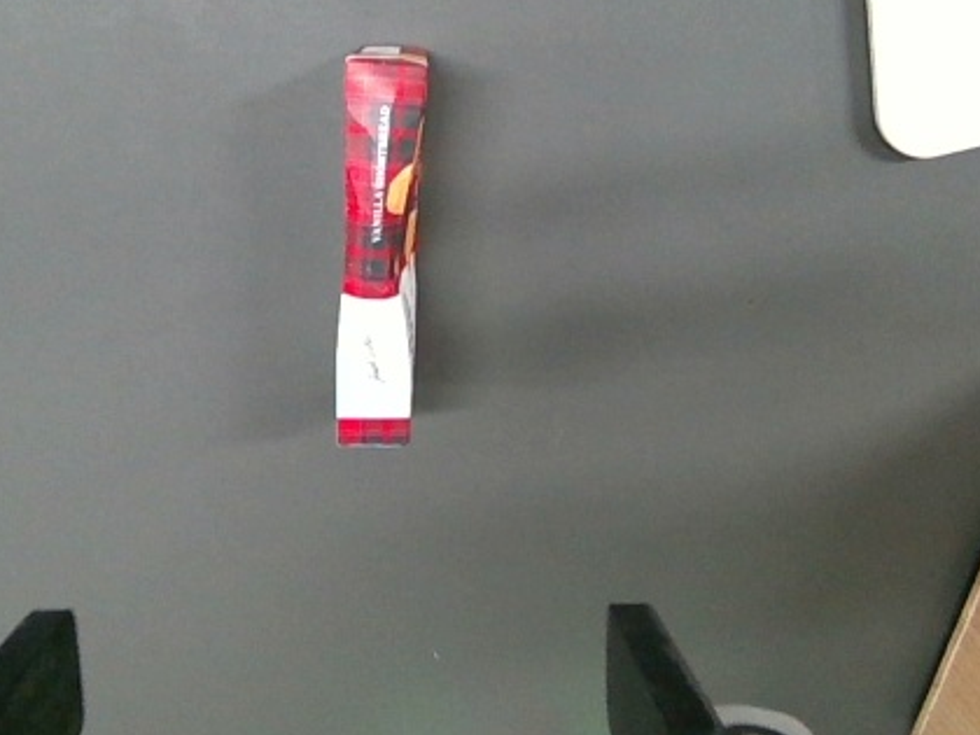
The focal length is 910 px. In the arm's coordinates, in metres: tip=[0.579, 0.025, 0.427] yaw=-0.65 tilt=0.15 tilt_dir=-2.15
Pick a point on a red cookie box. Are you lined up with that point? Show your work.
Red cookie box: at (381, 248)
Where the gripper would land: (369, 225)
Offset right in the picture ~ 0.006 m
Offset up in the picture ~ -0.013 m
Picture right, in the arm's axes = (cos(yaw), sin(yaw)) = (cos(-0.65), sin(-0.65)) = (0.796, -0.605)
Picture up, in the arm's axes = (-sin(yaw), cos(yaw)) = (0.605, 0.796)
Move = offset right * picture right + offset up * picture up = 0.006 * (0.796, -0.605) + (-0.013) * (0.605, 0.796) = (-0.003, -0.014) m
Goal = tip + move = (0.579, 0.025) + (-0.003, -0.014) = (0.576, 0.011) m
Distance to move = sqrt((-0.003)**2 + (-0.014)**2) = 0.014 m
Lined up (within 0.02 m)? 0.014 < 0.02, so yes
